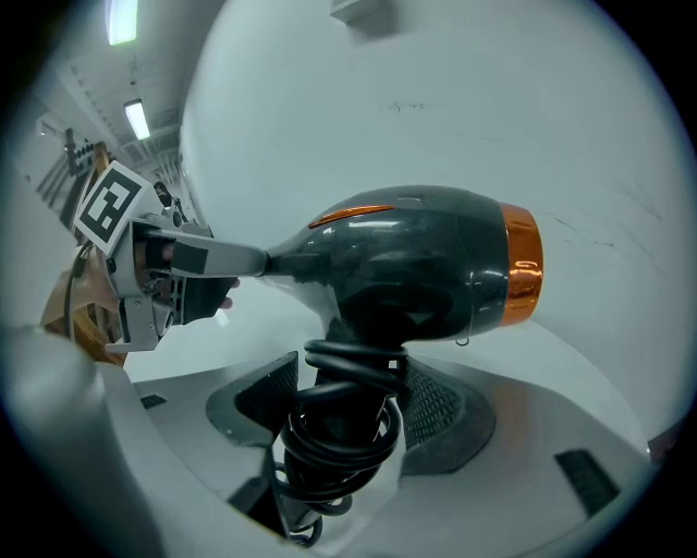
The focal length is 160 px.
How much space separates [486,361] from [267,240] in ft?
2.70

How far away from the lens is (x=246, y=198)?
64.7 centimetres

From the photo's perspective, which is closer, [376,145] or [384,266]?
[384,266]

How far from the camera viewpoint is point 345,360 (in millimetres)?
76

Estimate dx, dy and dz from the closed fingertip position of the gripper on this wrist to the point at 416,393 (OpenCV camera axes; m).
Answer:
(0.040, 0.004, -0.039)

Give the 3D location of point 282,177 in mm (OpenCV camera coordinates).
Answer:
(-206, -314, 445)

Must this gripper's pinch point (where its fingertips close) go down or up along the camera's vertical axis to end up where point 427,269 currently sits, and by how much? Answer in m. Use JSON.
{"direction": "up", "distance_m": 0.056}

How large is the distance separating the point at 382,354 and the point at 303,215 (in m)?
0.48

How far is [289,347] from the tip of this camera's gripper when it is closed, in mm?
148

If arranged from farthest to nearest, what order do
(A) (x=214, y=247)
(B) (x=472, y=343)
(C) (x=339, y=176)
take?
(C) (x=339, y=176)
(B) (x=472, y=343)
(A) (x=214, y=247)

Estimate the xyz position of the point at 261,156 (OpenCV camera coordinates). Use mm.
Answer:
(-303, -424, 456)

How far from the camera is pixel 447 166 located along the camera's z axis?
0.20 metres

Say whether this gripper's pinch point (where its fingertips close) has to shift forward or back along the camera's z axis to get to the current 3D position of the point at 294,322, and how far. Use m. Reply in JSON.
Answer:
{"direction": "forward", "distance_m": 0.152}

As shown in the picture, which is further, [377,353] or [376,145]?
[376,145]

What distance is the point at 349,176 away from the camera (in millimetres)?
313

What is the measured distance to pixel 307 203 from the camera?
0.43 meters

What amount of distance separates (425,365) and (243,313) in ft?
1.05

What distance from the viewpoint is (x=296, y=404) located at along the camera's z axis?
75mm

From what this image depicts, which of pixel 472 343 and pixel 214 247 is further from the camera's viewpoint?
pixel 472 343

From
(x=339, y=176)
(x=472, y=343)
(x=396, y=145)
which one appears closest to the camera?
(x=472, y=343)

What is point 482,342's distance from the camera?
0.19 metres

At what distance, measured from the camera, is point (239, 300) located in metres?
0.31

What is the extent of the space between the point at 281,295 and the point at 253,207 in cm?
56.6

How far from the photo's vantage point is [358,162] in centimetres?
28.5

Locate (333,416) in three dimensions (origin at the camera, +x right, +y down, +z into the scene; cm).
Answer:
(-0.8, 7.3, 7.1)

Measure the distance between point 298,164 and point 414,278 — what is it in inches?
18.25

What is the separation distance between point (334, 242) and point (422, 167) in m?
0.25
